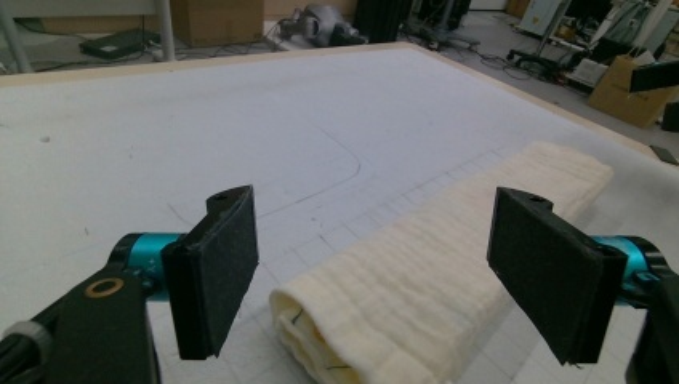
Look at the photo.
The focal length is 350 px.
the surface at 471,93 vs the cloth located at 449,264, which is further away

surface at 471,93

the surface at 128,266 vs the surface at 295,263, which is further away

surface at 295,263

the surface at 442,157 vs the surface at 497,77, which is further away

surface at 497,77

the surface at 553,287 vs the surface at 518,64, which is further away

surface at 518,64

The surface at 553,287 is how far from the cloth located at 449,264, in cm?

10.5

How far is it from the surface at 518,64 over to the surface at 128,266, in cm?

377.1

